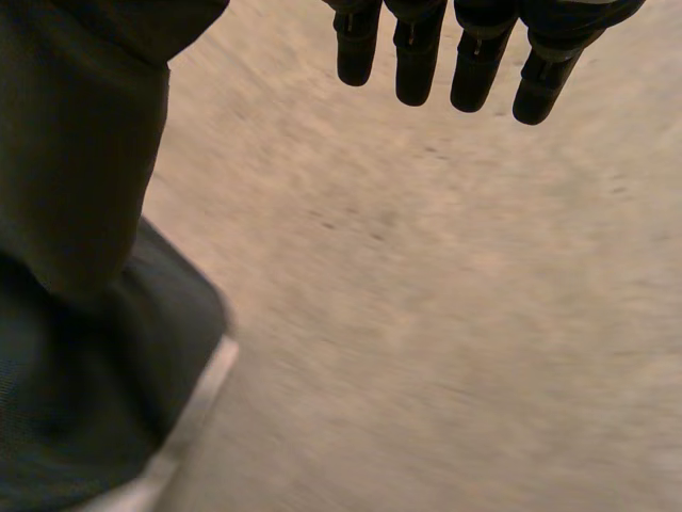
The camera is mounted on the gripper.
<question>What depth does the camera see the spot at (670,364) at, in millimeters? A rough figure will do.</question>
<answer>641</answer>
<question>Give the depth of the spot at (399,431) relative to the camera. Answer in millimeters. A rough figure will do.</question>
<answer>645</answer>
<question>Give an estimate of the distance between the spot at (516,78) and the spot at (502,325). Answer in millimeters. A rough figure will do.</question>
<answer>354</answer>
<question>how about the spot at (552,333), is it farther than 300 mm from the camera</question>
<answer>yes</answer>
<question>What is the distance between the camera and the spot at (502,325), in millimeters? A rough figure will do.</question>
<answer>626</answer>
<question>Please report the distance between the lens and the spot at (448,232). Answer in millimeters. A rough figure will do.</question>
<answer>605</answer>
